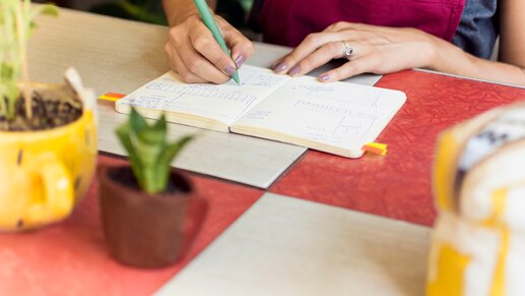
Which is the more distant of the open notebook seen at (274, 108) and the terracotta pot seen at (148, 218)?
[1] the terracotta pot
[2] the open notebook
[2] the open notebook
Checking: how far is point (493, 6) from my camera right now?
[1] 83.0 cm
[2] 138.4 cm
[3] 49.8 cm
[2] 138.4 cm
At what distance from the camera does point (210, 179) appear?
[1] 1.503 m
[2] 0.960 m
[2] 0.960 m
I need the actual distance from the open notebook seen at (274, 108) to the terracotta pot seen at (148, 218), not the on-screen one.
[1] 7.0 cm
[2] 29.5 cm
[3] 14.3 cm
[2] 29.5 cm
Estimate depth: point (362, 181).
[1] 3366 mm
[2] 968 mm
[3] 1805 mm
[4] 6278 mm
[2] 968 mm
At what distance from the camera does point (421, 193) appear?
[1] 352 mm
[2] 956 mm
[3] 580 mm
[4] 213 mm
[2] 956 mm
